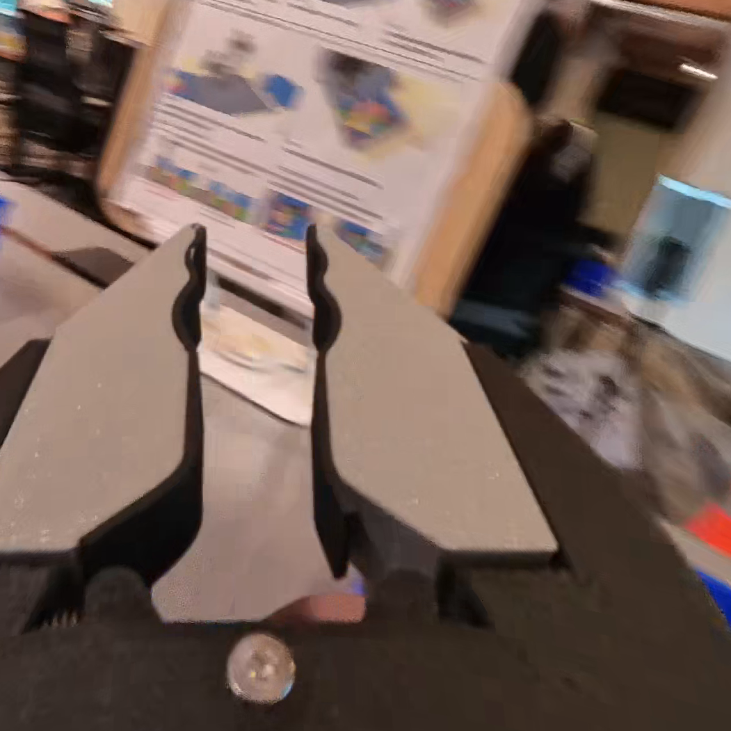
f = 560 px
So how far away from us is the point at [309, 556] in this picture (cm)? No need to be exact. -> The camera is 40 centimetres from the point at [309, 556].
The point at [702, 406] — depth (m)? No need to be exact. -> It's roughly 4.49 metres from the lens.
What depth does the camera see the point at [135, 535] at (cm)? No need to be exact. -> Depth: 7 centimetres.
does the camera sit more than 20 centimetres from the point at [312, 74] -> Yep.
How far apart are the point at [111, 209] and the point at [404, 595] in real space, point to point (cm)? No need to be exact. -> Estimated: 53 centimetres.
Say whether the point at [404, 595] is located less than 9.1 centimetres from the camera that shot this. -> Yep.
